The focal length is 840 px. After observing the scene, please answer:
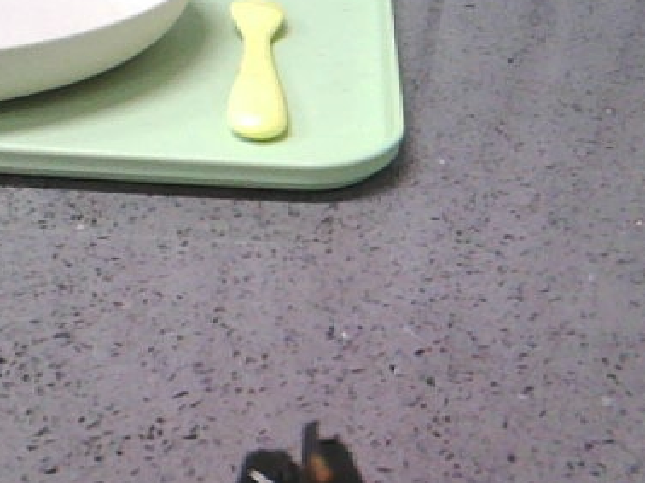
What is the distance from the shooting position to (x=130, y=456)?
18.0cm

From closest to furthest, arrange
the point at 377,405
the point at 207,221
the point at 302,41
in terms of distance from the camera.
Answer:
the point at 377,405
the point at 207,221
the point at 302,41

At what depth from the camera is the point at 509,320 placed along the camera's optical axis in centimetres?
22.8

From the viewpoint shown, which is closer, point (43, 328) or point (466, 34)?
point (43, 328)

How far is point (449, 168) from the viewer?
301 millimetres

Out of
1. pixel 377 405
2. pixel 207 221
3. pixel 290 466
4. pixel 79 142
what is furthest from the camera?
pixel 79 142

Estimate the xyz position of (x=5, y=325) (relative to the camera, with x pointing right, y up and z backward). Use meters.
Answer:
(-0.083, -0.022, -0.216)

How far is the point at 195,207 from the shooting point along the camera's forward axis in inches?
10.65

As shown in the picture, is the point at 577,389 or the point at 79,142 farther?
the point at 79,142

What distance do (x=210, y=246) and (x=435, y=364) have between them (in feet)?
0.262

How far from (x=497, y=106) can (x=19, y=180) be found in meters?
0.188

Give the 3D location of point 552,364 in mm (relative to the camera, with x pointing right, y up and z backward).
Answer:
(58, -31, -214)

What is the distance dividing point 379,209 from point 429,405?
0.091 m

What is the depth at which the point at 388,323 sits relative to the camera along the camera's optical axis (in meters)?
0.224

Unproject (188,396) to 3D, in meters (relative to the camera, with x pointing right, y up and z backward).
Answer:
(-0.032, -0.037, -0.197)

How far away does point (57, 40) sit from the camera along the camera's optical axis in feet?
0.972

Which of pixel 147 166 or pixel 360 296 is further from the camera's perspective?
pixel 147 166

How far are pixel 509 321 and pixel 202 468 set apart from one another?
9.5cm

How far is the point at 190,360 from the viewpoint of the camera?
8.17 inches

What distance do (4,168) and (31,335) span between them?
0.083 metres

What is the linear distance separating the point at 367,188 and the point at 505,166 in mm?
53

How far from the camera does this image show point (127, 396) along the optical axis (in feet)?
0.643

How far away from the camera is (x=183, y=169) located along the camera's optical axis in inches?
10.69
